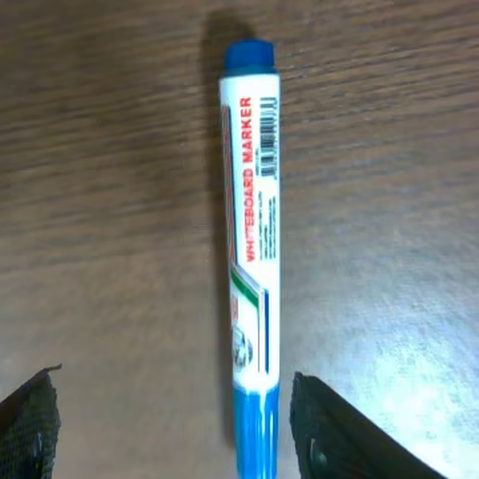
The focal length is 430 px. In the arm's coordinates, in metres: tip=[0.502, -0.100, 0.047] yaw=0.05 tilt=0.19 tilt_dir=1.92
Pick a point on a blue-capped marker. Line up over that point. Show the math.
Blue-capped marker: at (250, 92)
Where the gripper would land: (186, 305)
Offset right in the image ≈ 0.016 m
Offset up in the image ≈ 0.066 m
Image right, in the arm's axes = (cos(yaw), sin(yaw)) = (cos(0.05), sin(0.05)) = (0.999, 0.050)
Image up, in the arm's axes = (-sin(yaw), cos(yaw)) = (-0.050, 0.999)
Move = offset right × image right + offset up × image up = 0.016 × (0.999, 0.050) + 0.066 × (-0.050, 0.999) = (0.013, 0.067) m
Goal = tip + move = (0.502, -0.100) + (0.013, 0.067) = (0.515, -0.033) m
Length of the move = √(0.013² + 0.067²) = 0.068 m
Lined up already (within 0.02 m)? 0.068 ≥ 0.02, so no
